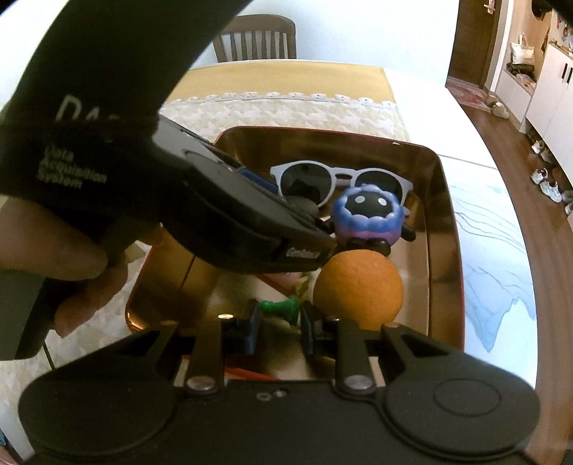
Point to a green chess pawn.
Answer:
(281, 306)

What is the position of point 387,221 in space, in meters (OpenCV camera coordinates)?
(0.066, -0.015, 0.156)

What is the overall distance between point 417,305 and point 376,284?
6.7 centimetres

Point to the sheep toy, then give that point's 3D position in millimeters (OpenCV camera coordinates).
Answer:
(365, 211), at (52, -21, 159)

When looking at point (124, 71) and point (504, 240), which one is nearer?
point (124, 71)

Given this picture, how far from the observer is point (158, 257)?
158 mm

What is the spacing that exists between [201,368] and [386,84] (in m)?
0.469

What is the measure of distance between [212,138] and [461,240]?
11.93 inches

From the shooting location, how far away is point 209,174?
0.228 feet

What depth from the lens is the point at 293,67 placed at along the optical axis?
0.419m

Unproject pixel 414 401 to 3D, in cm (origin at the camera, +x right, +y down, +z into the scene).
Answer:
(2.9, 3.5, 4.6)

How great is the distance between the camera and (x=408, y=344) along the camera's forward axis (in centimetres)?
7.8

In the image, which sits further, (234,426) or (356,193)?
(356,193)

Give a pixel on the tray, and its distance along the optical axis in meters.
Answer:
(440, 179), 0.164 meters

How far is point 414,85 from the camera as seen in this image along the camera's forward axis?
0.369 m

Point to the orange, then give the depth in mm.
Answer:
(358, 290), 132 mm

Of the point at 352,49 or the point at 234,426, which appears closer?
the point at 234,426

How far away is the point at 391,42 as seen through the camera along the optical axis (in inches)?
32.11

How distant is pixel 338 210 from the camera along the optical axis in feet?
0.554

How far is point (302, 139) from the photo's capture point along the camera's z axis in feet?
0.673

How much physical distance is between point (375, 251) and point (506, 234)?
0.604 feet
